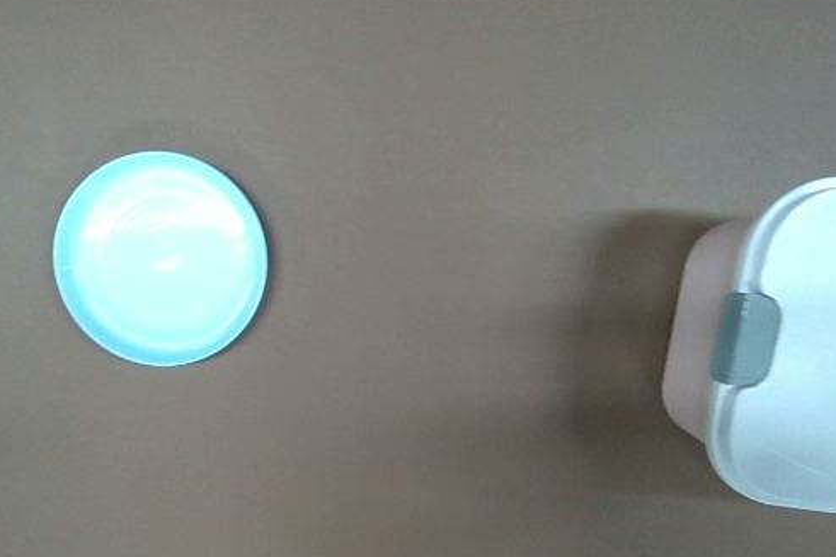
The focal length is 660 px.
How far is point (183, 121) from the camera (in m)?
0.567
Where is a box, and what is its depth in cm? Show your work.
Pixel: (819, 348)
Endpoints: (786, 195), (786, 505)
Span in pixels = 505 - 195 = 310 px
Physical span ~ 22.1 cm
Depth = focal length * physical span / span in pixels = 660 * 22.1 / 310 = 47.1 cm
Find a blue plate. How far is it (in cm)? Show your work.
Pixel: (160, 256)
Endpoints: (53, 258), (268, 258)
Span in pixels = 268 - 53 = 215 px
Physical span ~ 18.5 cm
Depth = focal length * physical span / span in pixels = 660 * 18.5 / 215 = 56.8 cm
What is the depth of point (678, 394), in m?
0.573
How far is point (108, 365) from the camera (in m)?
0.600
